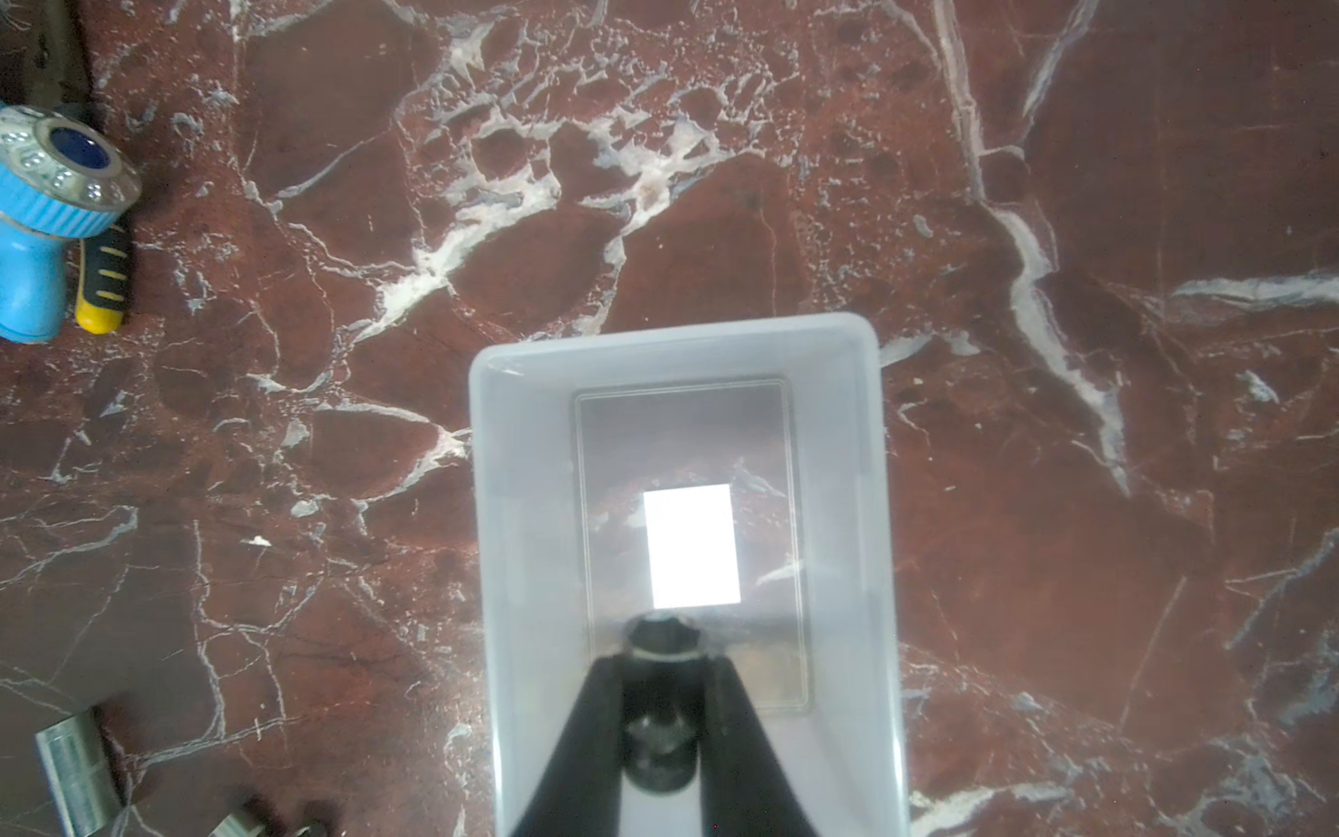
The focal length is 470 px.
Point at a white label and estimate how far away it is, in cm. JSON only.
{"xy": [693, 546], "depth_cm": 19.5}
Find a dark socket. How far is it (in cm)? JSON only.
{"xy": [657, 732], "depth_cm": 7.2}
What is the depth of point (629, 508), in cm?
19.7
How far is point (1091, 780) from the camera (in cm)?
18.2
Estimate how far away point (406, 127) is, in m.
0.210
